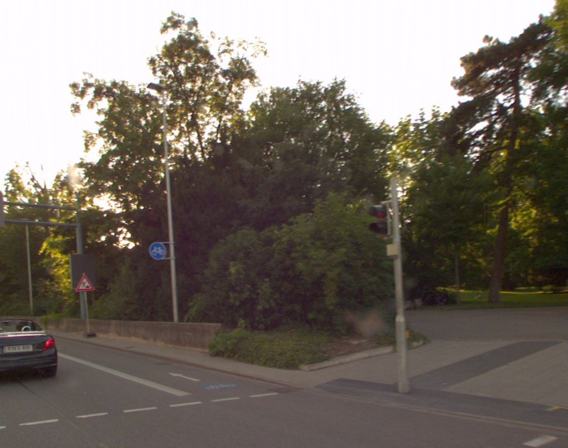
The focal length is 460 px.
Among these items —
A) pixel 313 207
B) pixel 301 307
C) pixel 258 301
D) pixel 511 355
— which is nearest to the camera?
pixel 511 355

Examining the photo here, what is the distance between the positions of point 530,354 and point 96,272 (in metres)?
27.1

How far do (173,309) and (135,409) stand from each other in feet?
36.6

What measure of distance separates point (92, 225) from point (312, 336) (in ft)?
57.0

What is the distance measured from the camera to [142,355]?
14018 mm

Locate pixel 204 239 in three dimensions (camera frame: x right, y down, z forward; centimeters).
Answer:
(-306, 60, 1761)

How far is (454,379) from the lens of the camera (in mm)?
8165

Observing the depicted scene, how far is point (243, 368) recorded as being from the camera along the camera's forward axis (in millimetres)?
10374

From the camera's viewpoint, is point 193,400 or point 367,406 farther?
point 193,400

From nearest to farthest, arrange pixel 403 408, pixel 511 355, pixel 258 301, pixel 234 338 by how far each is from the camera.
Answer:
pixel 403 408 → pixel 511 355 → pixel 234 338 → pixel 258 301

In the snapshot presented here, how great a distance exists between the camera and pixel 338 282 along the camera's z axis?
12.7 metres

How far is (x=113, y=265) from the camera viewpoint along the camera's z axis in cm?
2599

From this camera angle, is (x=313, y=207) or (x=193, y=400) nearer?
(x=193, y=400)

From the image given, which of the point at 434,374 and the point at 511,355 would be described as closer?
the point at 434,374

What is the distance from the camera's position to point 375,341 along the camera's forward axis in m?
11.8

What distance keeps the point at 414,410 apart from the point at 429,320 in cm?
1563

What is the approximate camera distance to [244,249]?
534 inches

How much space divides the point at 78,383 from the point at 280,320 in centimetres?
554

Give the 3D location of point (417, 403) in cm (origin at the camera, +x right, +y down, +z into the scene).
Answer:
(200, 266, 679)

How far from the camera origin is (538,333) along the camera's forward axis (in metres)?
13.7

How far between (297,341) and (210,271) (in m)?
4.48

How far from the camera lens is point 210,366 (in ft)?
35.8

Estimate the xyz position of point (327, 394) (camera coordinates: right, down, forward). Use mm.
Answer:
(737, 2869, 7643)
